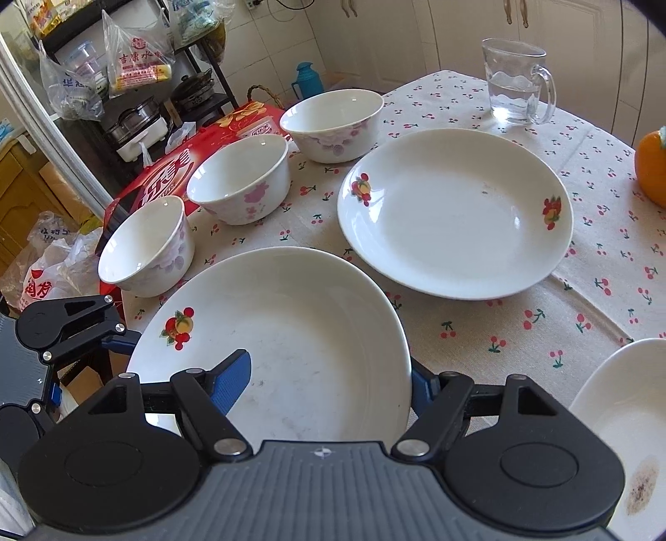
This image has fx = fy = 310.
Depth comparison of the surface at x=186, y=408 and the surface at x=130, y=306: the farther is the surface at x=130, y=306.
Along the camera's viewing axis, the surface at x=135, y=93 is 107.8 centimeters out.
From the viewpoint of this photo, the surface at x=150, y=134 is 98.8 centimeters away.
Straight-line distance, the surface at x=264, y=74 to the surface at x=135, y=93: 71.6 centimeters.
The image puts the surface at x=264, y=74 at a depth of 142.1 centimeters.
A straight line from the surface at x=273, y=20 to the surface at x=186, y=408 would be 188.1 centimeters long.
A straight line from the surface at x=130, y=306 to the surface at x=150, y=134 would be 105.4 centimeters long.
